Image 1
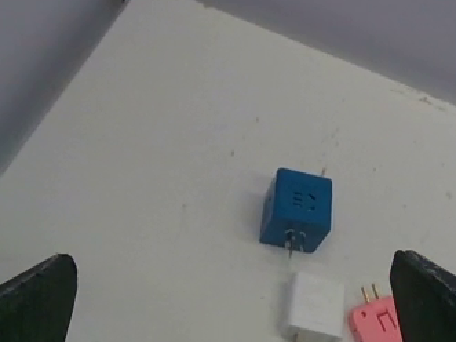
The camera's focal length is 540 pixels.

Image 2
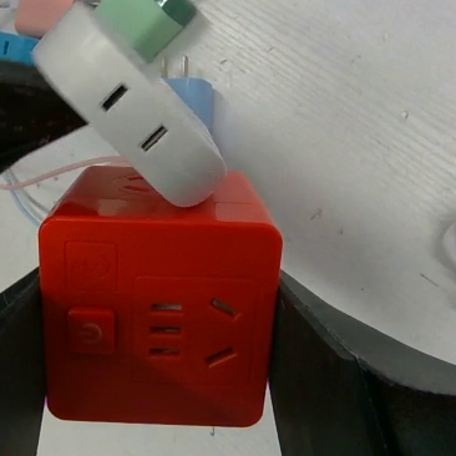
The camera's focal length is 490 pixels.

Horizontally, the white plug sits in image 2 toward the left.
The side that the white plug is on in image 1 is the right.
